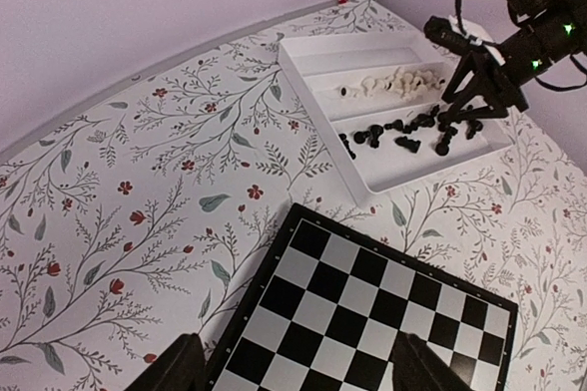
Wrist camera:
Determine whether the white tray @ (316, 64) is within 90 cm of the end-effector fingertips.
Answer: Yes.
